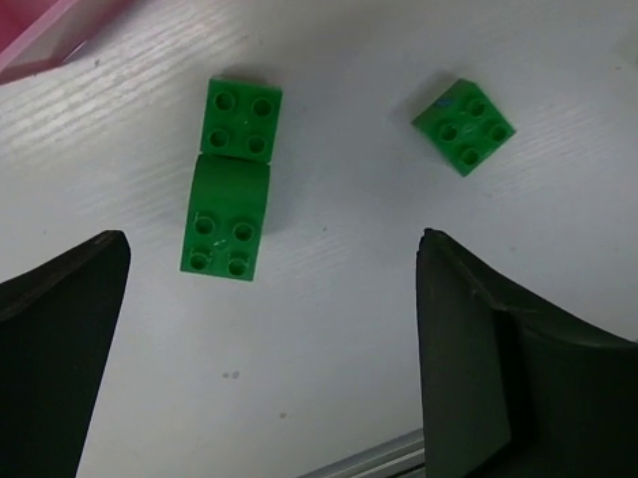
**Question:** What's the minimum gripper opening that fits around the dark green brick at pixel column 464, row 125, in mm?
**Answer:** roughly 30 millimeters

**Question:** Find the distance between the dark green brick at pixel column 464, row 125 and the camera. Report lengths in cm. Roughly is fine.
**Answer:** roughly 24 centimeters

